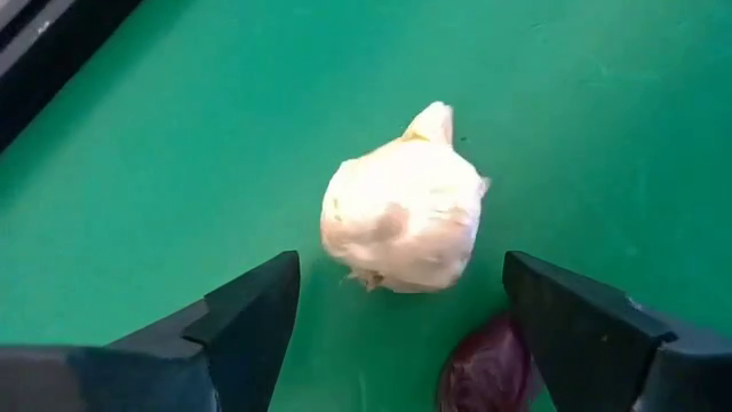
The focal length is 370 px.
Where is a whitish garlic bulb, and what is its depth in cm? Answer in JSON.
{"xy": [403, 223], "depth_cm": 9.3}
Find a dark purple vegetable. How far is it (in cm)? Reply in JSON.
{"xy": [486, 369], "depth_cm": 10.4}
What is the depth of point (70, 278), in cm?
12.7
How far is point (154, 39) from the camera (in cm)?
14.2
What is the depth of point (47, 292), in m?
0.126
